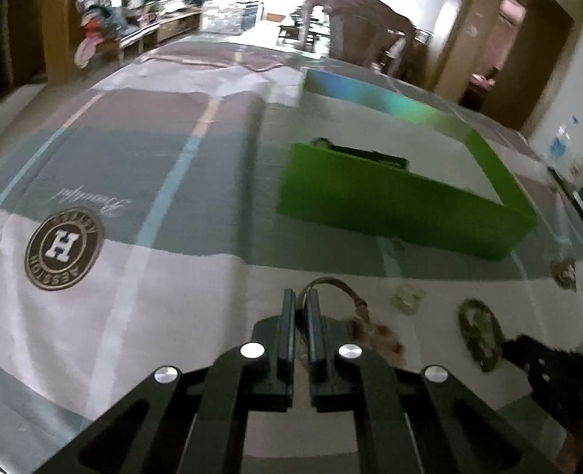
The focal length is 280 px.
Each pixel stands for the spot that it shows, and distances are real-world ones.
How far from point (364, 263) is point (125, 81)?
0.477 meters

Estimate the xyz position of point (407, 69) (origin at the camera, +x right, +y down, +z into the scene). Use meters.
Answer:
(1.126, -1.621, 2.180)

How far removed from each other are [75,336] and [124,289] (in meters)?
0.052

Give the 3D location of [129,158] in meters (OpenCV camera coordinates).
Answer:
(-0.169, -0.079, 0.246)

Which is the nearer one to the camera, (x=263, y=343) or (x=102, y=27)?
(x=263, y=343)

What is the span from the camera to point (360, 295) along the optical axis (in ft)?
0.667

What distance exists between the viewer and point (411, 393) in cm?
6.4

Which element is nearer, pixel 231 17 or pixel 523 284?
pixel 523 284

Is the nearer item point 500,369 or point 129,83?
point 500,369

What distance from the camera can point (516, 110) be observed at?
2.058 meters

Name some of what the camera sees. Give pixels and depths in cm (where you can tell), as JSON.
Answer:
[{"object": "box", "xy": [361, 150]}, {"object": "round logo", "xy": [64, 250], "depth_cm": 16.7}, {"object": "thin silver bangle", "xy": [336, 282]}]

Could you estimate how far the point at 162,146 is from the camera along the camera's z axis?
26.7 cm

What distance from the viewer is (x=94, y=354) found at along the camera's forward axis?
0.430ft

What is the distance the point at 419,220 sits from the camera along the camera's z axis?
22.6 centimetres

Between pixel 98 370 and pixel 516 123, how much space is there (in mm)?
3480

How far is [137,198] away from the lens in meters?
0.217

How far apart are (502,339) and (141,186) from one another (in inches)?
14.21

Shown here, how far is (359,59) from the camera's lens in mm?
891
